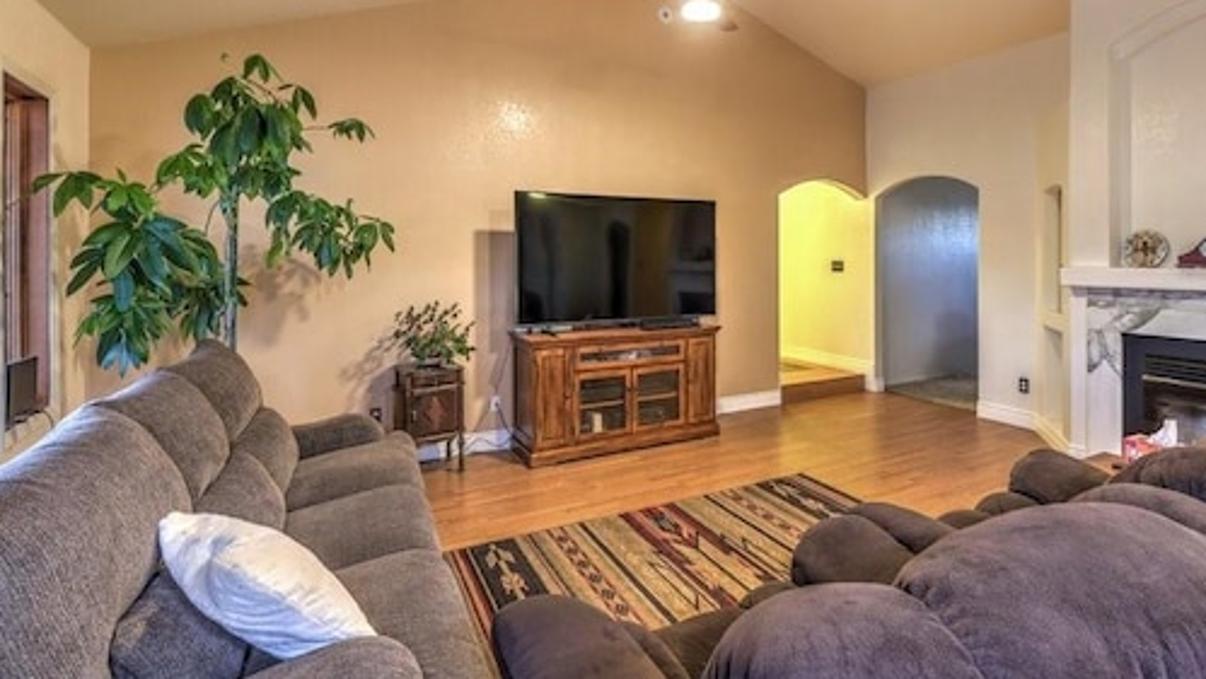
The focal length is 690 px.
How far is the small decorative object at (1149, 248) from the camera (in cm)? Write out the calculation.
Endpoints: (1122, 248), (1170, 248)
Real size ≈ 27.8 cm
Apparent size = 1170 - 1122 = 48 px
Distance = focal length × real size / apparent size = 690 × 27.8 / 48 = 399.6 cm
